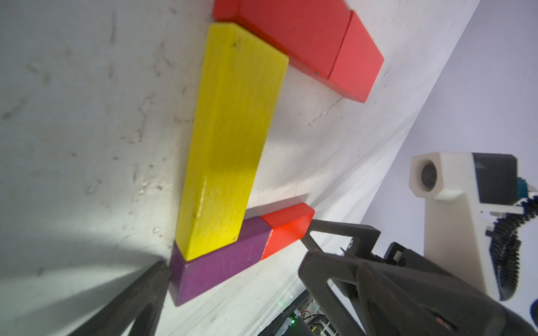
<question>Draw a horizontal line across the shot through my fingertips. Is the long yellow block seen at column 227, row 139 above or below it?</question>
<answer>above</answer>
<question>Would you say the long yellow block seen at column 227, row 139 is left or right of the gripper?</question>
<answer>left</answer>
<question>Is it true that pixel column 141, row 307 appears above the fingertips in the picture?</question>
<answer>no</answer>
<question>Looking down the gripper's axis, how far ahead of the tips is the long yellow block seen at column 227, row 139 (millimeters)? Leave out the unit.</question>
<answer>8</answer>
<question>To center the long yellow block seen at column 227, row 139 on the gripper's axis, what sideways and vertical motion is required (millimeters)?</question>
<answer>left 15, up 63</answer>
